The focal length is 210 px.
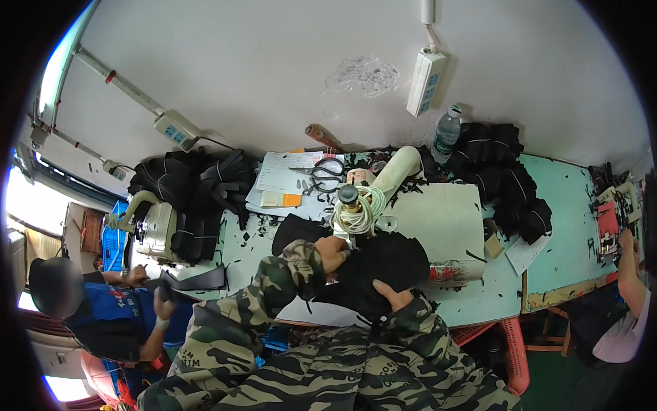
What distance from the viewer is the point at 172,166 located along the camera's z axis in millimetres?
650

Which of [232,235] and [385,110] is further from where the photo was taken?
[232,235]

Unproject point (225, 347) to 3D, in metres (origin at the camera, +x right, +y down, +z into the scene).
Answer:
(-0.147, 0.194, 0.222)

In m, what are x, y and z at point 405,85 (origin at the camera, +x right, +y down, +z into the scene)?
(0.170, -0.274, 0.403)

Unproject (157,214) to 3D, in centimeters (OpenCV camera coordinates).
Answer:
(-73.7, 1.8, 69.8)

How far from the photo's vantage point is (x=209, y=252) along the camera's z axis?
695mm

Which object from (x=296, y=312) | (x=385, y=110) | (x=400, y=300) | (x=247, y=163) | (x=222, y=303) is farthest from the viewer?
(x=247, y=163)

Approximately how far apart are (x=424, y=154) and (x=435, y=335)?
50.4cm

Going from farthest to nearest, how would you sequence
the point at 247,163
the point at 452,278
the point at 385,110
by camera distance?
1. the point at 247,163
2. the point at 385,110
3. the point at 452,278

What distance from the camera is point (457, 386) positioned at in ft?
0.627

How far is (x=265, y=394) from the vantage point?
0.164 m

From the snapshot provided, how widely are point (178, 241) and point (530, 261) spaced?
120.3 cm

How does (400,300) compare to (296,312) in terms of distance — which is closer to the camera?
(400,300)

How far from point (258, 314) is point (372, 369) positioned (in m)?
0.182

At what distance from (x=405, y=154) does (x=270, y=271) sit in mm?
307

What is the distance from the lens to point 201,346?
0.209 m

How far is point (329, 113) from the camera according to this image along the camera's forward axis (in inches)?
21.18

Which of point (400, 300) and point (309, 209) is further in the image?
point (309, 209)

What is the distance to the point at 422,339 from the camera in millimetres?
300

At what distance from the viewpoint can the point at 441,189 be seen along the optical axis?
1.426 feet

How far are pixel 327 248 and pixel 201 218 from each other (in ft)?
1.808

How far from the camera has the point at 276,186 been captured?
68.0 cm

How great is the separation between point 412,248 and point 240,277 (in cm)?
54.4
